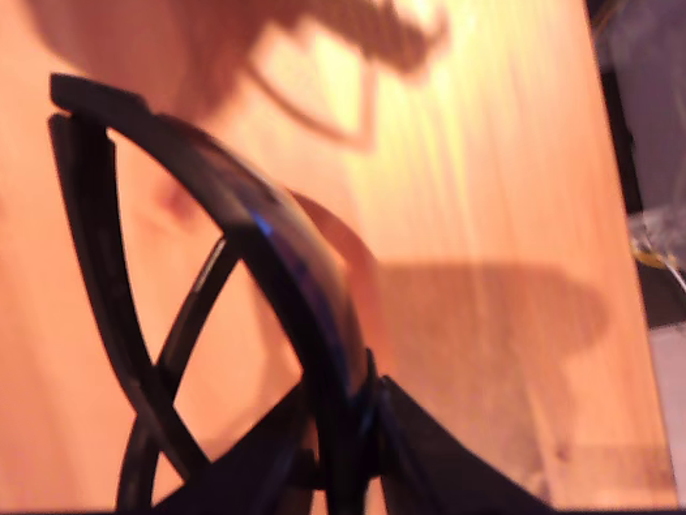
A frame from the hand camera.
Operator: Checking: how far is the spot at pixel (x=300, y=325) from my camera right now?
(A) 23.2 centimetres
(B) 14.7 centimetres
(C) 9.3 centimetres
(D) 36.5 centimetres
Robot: C
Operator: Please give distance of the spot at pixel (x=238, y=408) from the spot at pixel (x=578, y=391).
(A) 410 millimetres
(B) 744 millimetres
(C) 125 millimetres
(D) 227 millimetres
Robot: C
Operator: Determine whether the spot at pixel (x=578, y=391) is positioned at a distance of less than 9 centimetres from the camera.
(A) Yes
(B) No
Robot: B
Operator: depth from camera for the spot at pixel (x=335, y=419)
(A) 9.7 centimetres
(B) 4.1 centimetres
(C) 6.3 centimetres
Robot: A
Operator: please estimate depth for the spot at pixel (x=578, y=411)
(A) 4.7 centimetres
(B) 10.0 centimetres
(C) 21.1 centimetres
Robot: C
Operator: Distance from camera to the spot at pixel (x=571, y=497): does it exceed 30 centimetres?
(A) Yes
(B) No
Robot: B
